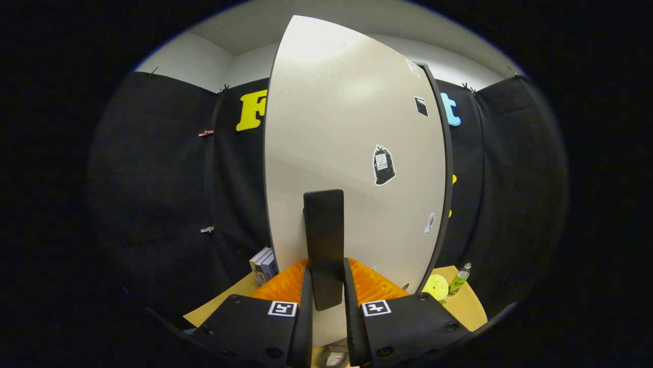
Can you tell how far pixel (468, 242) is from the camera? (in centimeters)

66.9

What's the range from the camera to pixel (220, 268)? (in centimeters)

76.5

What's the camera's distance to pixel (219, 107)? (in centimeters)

77.1

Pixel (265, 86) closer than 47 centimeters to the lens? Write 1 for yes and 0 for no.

0

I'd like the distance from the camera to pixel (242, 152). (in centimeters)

77.1

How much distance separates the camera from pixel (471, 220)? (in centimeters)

66.1

